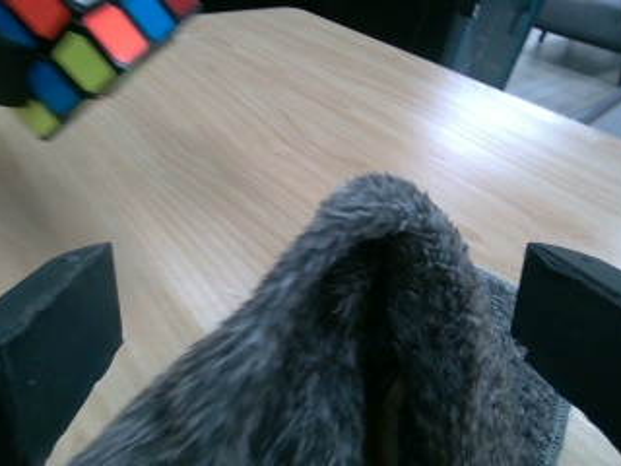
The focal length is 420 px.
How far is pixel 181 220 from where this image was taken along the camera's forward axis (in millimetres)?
232

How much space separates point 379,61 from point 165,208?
346 mm

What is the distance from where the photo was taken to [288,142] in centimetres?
31.4

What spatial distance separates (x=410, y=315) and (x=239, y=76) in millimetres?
369

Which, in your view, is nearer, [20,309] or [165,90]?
[20,309]

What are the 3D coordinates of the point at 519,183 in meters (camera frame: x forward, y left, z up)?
(0.314, -0.149, 0.036)

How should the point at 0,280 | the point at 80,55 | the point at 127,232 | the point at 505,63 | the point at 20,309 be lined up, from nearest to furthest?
1. the point at 20,309
2. the point at 80,55
3. the point at 0,280
4. the point at 127,232
5. the point at 505,63

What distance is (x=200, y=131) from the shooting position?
31.1 centimetres

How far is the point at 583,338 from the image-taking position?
7.8 cm

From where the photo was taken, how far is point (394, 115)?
0.38 metres

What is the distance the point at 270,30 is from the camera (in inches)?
20.86

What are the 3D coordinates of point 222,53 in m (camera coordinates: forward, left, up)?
(0.444, 0.095, 0.192)

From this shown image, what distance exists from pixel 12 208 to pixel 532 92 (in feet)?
9.01

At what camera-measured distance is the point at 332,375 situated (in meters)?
0.08

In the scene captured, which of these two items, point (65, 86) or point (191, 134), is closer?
point (65, 86)

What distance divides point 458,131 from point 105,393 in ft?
1.09

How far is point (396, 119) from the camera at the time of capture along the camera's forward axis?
370 millimetres
